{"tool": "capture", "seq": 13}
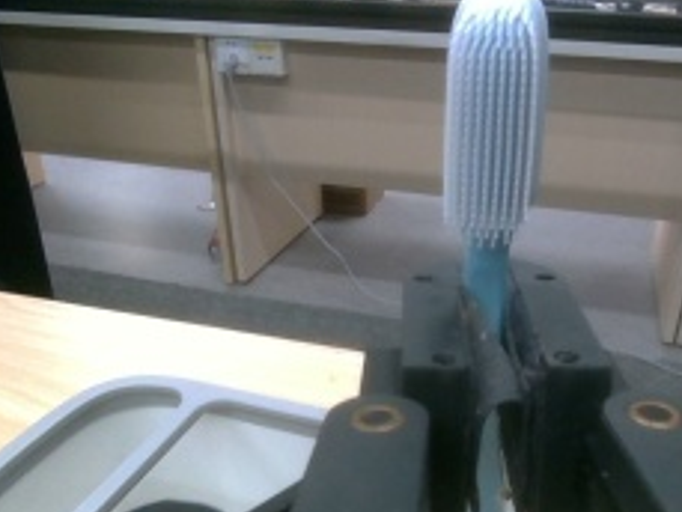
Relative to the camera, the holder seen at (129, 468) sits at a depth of 0.2 m.
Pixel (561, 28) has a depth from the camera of 0.9 m.
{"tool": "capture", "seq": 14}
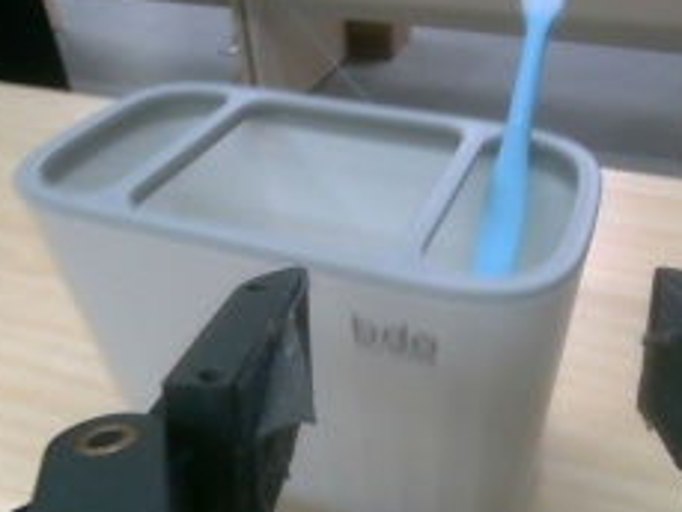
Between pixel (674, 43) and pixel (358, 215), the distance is 1.4 m.
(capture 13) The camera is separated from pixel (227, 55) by 1.6 m.
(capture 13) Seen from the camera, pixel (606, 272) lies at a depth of 1.8 m.
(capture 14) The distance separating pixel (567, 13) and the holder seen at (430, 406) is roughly 1.4 m.
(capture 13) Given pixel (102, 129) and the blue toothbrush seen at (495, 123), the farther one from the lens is pixel (102, 129).
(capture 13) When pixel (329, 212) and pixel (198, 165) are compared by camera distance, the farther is pixel (329, 212).
